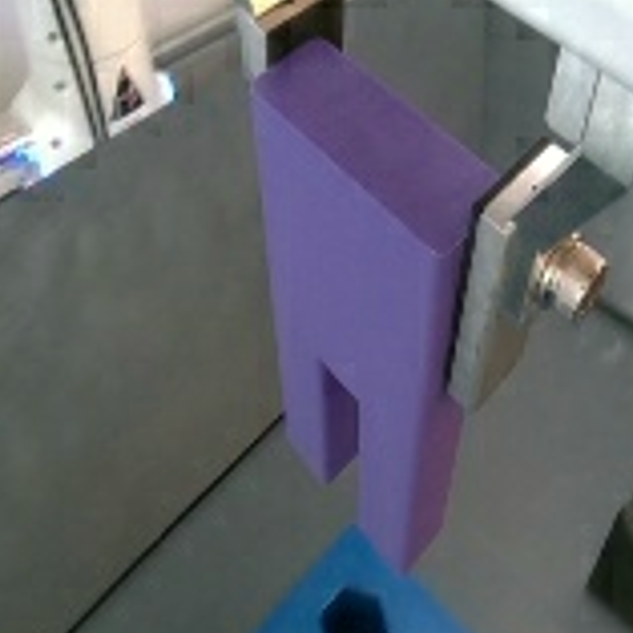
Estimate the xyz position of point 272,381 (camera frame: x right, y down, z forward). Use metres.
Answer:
(-0.037, 0.041, 0.533)

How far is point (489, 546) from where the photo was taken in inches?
18.31

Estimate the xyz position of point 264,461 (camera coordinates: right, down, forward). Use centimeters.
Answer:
(-4.3, 9.0, 51.4)

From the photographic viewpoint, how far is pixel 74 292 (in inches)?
17.80

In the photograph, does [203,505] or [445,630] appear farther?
[203,505]

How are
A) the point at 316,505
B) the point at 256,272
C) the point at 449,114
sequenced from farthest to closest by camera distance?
the point at 449,114 > the point at 256,272 > the point at 316,505

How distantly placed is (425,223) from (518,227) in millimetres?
18

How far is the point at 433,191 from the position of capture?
0.124 m

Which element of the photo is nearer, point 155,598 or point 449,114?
point 155,598

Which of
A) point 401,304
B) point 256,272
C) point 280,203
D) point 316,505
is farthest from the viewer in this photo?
point 256,272

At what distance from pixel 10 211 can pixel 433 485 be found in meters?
0.364

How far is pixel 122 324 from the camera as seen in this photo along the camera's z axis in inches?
18.45

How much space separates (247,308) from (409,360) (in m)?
0.397

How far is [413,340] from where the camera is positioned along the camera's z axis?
0.131 meters

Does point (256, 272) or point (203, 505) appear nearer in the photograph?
point (203, 505)

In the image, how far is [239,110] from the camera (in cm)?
53.5

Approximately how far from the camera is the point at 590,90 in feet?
0.320

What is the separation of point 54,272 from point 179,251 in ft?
0.303

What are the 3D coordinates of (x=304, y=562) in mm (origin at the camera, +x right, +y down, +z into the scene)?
(-9, 137, 460)

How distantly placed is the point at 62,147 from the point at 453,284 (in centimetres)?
58.3

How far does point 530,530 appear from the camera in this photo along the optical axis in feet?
1.549

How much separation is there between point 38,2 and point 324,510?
40.6 cm

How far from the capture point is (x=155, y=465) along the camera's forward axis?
0.472m
